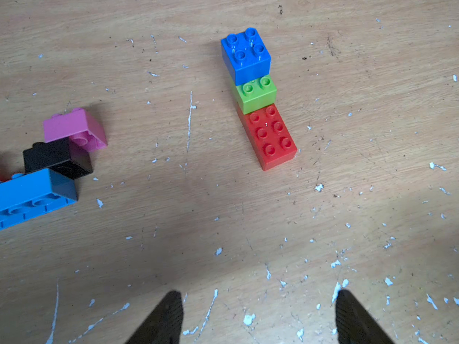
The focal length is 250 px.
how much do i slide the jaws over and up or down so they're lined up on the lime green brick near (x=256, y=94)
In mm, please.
Needs 3 mm right and 42 mm up to point at the lime green brick near (x=256, y=94).
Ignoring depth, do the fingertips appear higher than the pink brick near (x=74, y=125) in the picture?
No.
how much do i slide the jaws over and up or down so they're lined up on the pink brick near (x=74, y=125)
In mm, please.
Needs 140 mm left and 25 mm up to point at the pink brick near (x=74, y=125).
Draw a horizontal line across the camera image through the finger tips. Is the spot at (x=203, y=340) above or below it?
In the camera image, the spot at (x=203, y=340) is below the finger tips.
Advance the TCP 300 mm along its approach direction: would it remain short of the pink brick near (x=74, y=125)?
No
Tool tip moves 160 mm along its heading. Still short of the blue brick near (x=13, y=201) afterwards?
No
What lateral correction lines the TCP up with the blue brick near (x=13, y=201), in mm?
167 mm left, more or less.
